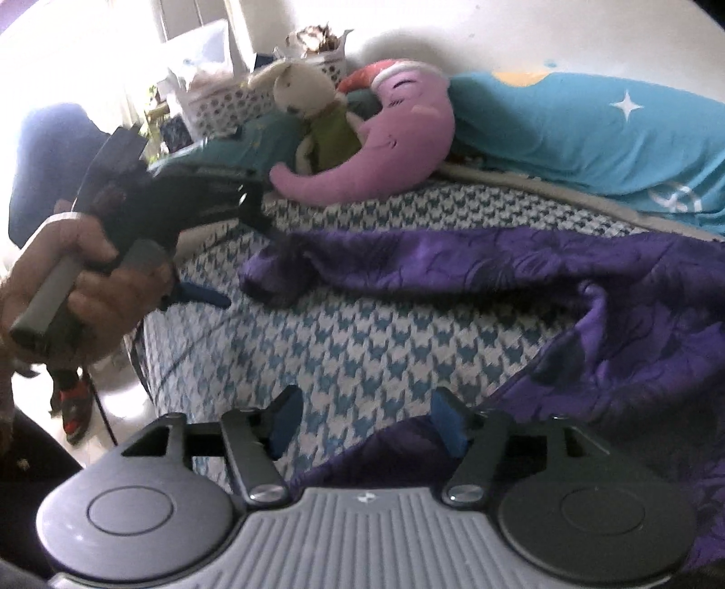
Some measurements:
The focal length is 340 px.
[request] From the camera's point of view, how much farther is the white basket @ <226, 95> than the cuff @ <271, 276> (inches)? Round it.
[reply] approx. 8in
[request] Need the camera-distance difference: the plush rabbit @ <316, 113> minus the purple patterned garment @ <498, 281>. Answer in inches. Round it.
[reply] approx. 11in
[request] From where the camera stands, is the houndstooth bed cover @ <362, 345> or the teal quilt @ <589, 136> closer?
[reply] the houndstooth bed cover
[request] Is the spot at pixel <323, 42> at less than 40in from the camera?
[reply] yep
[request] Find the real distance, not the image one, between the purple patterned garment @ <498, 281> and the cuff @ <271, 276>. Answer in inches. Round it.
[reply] approx. 8in
